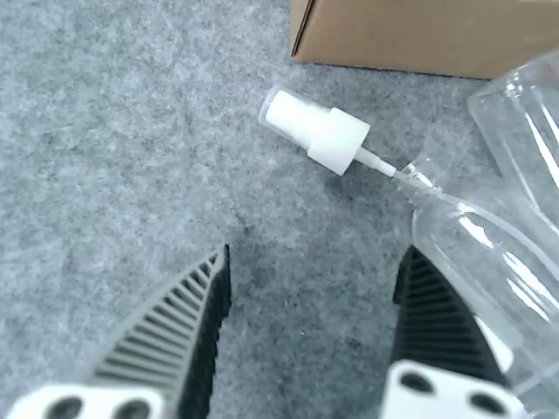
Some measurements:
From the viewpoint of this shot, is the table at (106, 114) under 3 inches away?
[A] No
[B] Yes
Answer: A
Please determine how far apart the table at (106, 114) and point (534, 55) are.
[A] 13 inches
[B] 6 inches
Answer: B
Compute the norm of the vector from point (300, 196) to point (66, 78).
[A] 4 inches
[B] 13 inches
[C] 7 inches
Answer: A
